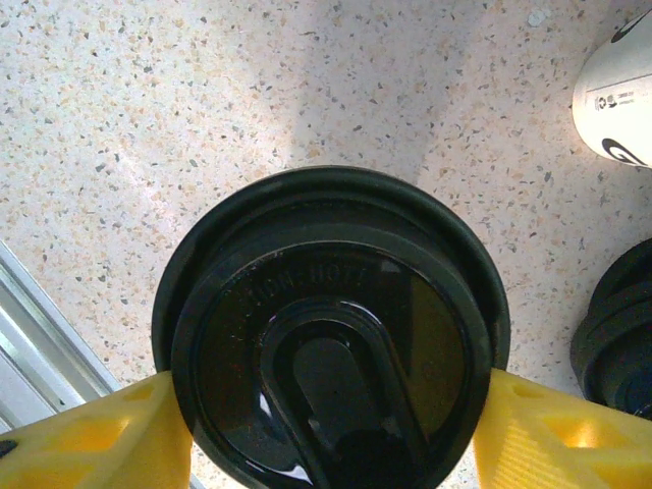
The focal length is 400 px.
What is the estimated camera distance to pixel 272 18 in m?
0.182

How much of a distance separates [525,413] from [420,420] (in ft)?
0.082

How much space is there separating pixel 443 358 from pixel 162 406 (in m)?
0.058

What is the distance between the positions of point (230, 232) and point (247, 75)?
0.128m

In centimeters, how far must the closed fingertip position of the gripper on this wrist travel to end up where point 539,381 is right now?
17.8

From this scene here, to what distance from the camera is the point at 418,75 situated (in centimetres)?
18.6

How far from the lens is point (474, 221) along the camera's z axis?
7.93 inches

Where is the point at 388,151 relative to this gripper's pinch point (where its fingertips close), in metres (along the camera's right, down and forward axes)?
(0.028, -0.082, 0.101)

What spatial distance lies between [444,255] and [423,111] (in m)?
0.127

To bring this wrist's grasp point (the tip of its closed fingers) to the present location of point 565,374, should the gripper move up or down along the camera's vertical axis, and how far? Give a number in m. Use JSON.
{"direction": "down", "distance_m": 0.035}

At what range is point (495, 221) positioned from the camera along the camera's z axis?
0.201 metres

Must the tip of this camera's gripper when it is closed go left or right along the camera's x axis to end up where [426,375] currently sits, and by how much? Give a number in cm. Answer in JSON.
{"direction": "right", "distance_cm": 2.0}

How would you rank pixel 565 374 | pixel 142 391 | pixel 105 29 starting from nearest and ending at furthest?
pixel 142 391
pixel 105 29
pixel 565 374

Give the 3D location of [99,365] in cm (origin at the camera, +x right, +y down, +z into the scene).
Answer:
(-12.7, 6.5, 22.1)

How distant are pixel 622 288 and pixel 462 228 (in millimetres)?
164

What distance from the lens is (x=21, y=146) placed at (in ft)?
0.641

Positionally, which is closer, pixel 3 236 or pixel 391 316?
pixel 391 316

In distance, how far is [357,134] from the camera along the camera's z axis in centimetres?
19.3

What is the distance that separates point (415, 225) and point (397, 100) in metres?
0.122

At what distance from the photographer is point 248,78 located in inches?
7.38

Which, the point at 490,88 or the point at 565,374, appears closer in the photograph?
the point at 490,88

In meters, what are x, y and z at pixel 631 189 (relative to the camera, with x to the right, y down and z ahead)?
(0.151, -0.029, 0.197)

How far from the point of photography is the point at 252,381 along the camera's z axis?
88 mm

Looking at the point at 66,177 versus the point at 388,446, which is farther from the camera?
the point at 66,177

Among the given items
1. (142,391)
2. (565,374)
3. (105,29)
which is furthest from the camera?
(565,374)

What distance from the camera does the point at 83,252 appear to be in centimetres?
20.7

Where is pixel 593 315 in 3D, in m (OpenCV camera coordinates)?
(0.131, 0.033, 0.195)
